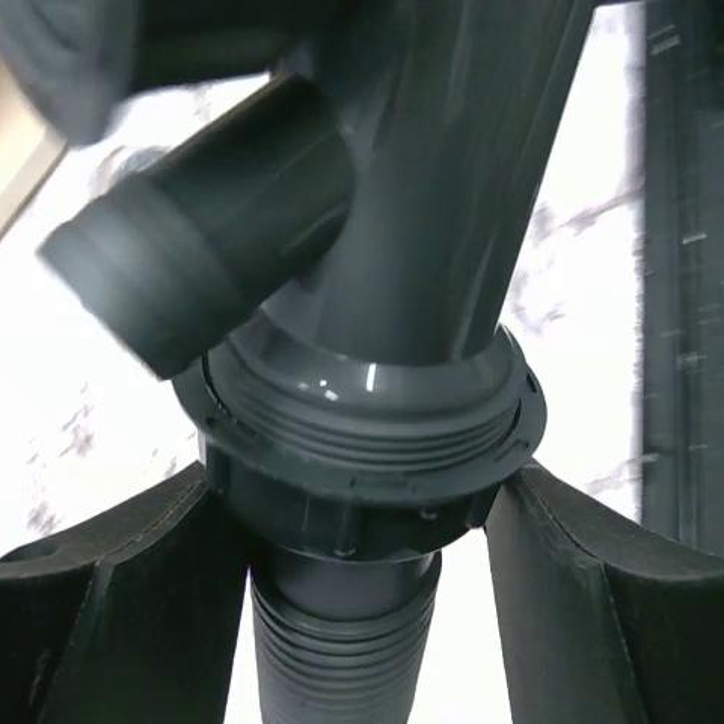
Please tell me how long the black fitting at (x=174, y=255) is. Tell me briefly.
Judging from the image, the black fitting at (x=174, y=255) is about 1.4in long.
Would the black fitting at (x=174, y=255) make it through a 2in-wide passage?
Yes
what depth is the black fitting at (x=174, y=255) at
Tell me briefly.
The distance between the lens and the black fitting at (x=174, y=255) is 2.7in.
